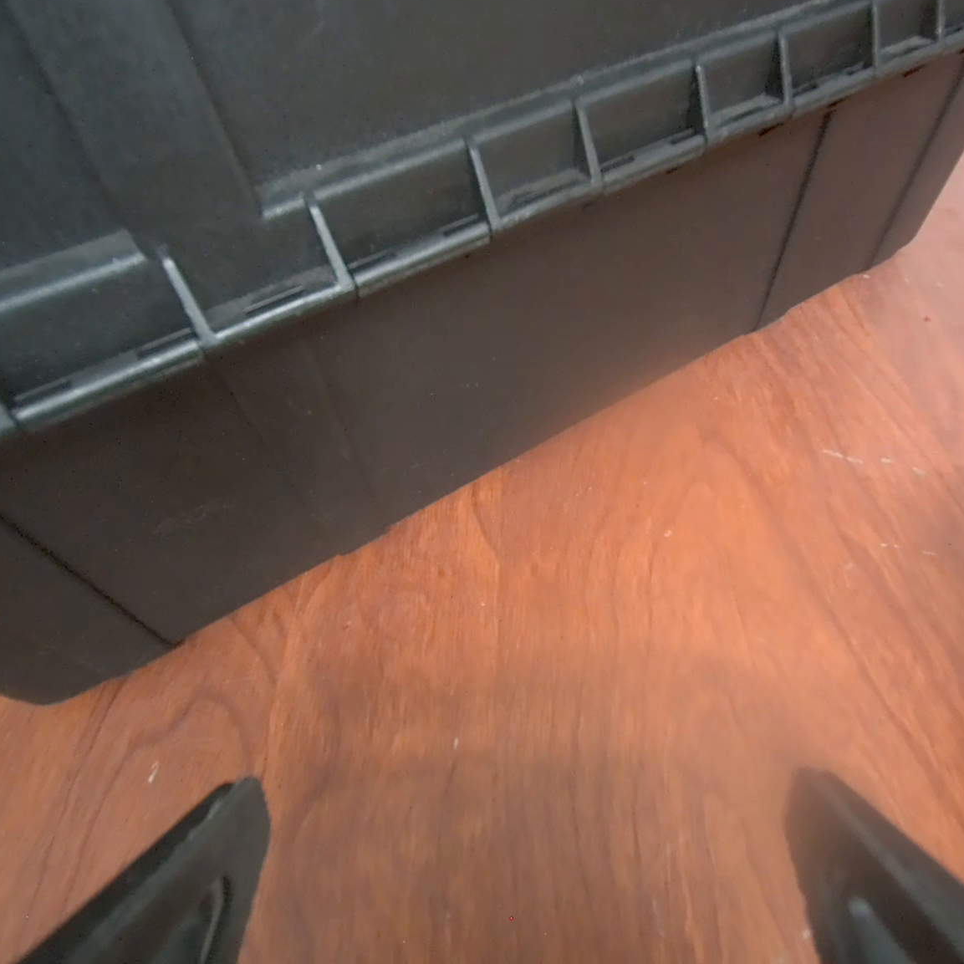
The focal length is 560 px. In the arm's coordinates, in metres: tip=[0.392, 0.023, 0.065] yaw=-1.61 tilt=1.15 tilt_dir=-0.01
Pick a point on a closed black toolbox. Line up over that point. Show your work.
Closed black toolbox: pixel (348, 221)
Going straight down, the gripper lands at: (549, 844)
Gap right in the picture ~ -0.030 m
Gap up in the picture ~ 0.079 m
Picture right, in the arm's axes = (cos(yaw), sin(yaw)) = (cos(-1.61), sin(-1.61)) = (-0.039, -0.999)
Picture up, in the arm's axes = (-sin(yaw), cos(yaw)) = (0.999, -0.039)
Move = gap right * picture right + gap up * picture up = -0.030 * (-0.039, -0.999) + 0.079 * (0.999, -0.039) = (0.080, 0.027) m
Target = tip + move = (0.392, 0.023) + (0.080, 0.027) = (0.472, 0.050) m
Distance to move = sqrt(0.080**2 + 0.027**2) = 0.084 m
Lined up already (within 0.02 m)? 0.084 >= 0.02, so no
